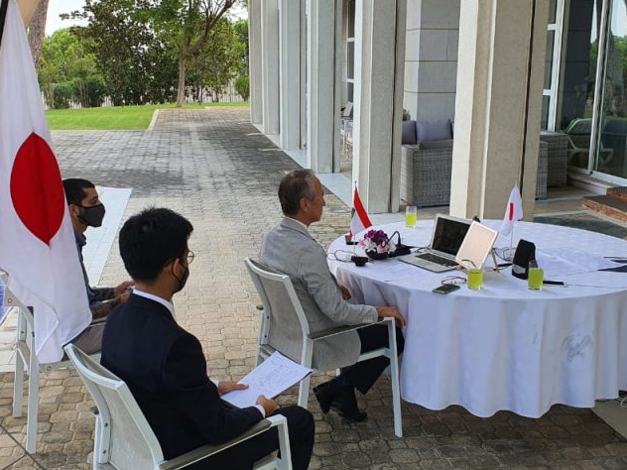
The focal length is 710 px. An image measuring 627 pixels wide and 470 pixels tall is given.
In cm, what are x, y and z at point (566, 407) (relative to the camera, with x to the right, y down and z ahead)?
(145, 99, 400)

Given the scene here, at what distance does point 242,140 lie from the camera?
18.3 metres

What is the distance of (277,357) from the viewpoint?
297 cm

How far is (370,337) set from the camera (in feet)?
12.0

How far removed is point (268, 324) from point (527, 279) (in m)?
1.40

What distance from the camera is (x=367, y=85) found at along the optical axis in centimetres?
881

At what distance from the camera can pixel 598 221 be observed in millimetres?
8508

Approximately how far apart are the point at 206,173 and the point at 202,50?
21.9 metres

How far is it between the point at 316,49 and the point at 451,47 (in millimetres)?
2328

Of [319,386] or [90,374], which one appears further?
[319,386]

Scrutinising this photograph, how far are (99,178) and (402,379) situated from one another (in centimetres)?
969

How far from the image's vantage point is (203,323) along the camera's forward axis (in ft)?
17.7

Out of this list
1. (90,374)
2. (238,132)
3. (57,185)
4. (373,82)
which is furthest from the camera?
(238,132)

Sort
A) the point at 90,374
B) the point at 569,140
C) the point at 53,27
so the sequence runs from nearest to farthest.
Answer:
the point at 90,374, the point at 569,140, the point at 53,27

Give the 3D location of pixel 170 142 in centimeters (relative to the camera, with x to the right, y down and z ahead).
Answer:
(-361, -233, 1792)

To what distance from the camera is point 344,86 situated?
44.6ft

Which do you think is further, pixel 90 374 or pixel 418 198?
pixel 418 198

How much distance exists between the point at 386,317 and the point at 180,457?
4.85 ft

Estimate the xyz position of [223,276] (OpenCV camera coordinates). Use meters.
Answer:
(-0.84, 0.39, 6.63)

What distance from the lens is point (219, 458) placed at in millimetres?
2456

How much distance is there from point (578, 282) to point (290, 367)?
5.37 ft

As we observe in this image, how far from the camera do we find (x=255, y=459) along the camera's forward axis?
2584mm
